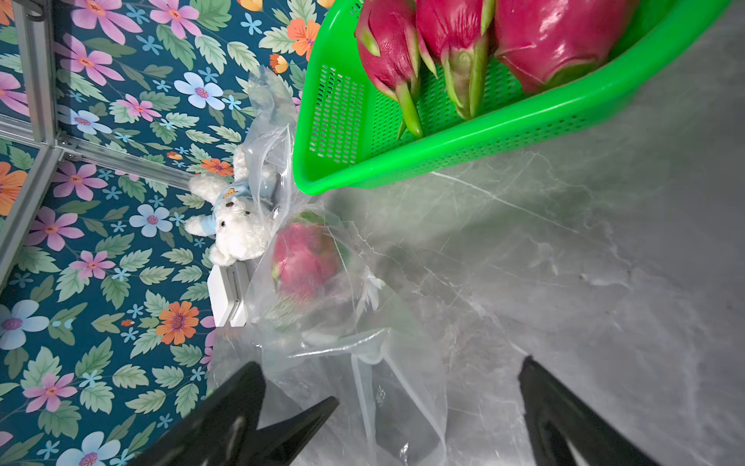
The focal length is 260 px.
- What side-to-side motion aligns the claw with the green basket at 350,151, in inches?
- 1.9 in to the left.
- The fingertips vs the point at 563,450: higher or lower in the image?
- Higher.
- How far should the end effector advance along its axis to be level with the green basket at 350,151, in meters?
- 0.332 m.
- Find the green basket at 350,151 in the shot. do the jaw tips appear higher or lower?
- Lower.
